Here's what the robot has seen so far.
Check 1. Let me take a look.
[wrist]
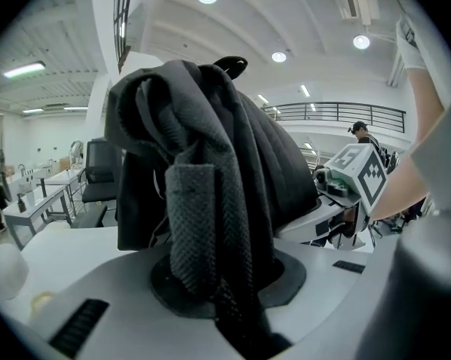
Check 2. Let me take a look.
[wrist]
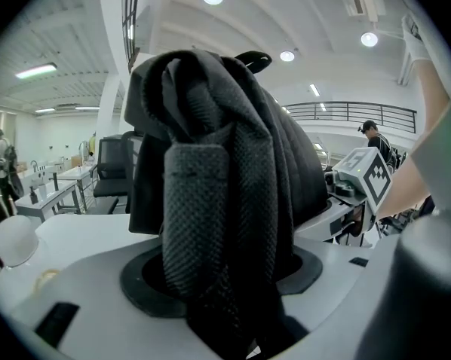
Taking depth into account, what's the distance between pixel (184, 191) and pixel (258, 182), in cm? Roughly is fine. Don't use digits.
Five centimetres.
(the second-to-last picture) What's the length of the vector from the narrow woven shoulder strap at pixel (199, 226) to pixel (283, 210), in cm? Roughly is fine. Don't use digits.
Twelve centimetres.
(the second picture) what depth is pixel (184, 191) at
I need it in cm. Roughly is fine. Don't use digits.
Seven centimetres.
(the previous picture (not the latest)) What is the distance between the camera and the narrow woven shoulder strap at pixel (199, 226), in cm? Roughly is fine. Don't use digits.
Six centimetres.
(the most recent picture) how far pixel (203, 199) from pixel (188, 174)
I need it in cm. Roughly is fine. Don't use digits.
Two centimetres.
